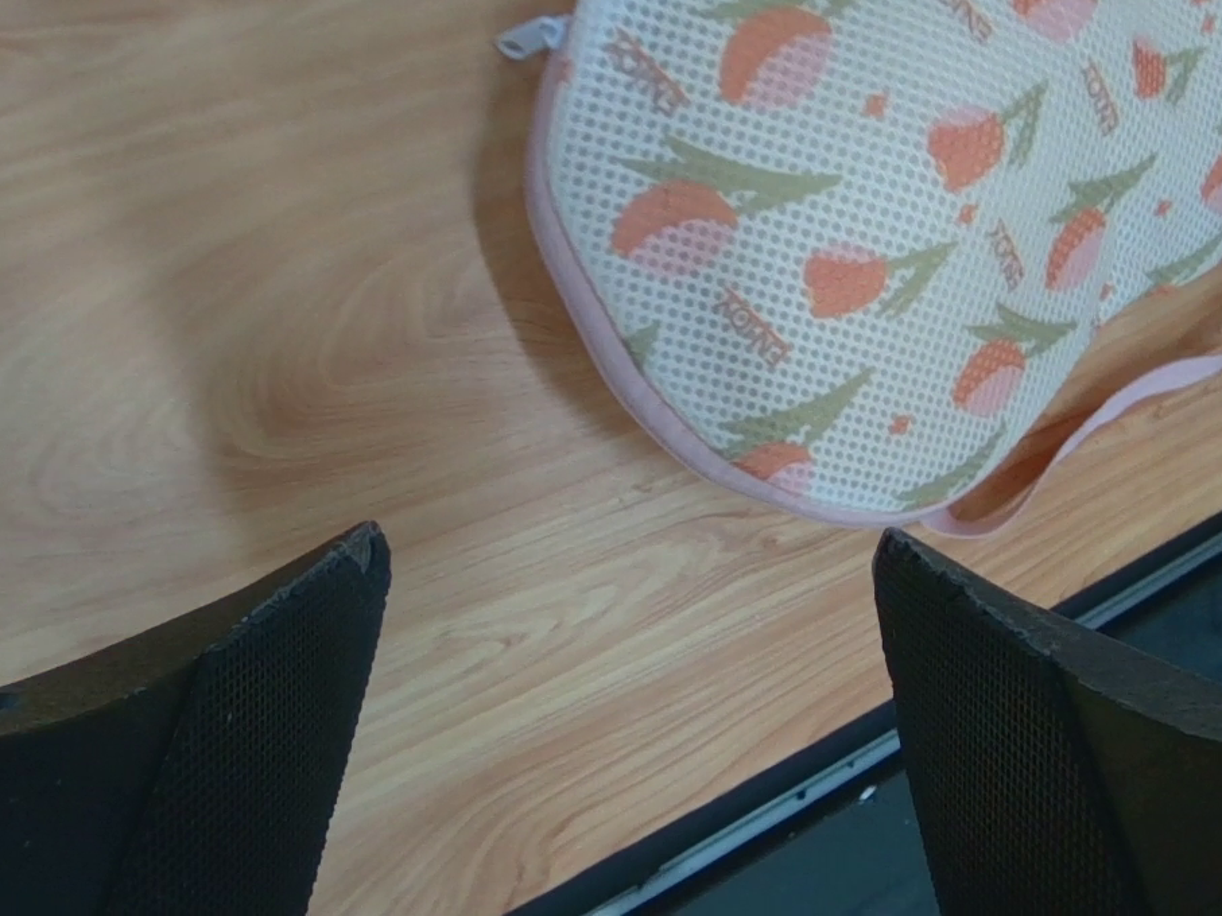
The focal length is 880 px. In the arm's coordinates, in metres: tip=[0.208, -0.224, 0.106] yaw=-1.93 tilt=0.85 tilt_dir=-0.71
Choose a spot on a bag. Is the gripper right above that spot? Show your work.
Bag: pixel (892, 152)
Spot straight below the gripper: (496, 476)
Error right in the image ≈ 0.087 m
Error up in the image ≈ 0.084 m
Image right, in the arm's axes = (cos(yaw), sin(yaw)) = (cos(-1.93), sin(-1.93)) = (-0.352, -0.936)
Image up, in the arm's axes = (-sin(yaw), cos(yaw)) = (0.936, -0.352)
Move = error right · image right + error up · image up = 0.087 · (-0.352, -0.936) + 0.084 · (0.936, -0.352) = (0.048, -0.111) m
Target = tip + move = (0.208, -0.224) + (0.048, -0.111) = (0.256, -0.335) m
Distance to move = √(0.048² + (-0.111)²) = 0.121 m
Lined up (within 0.02 m)? 0.121 ≥ 0.02, so no
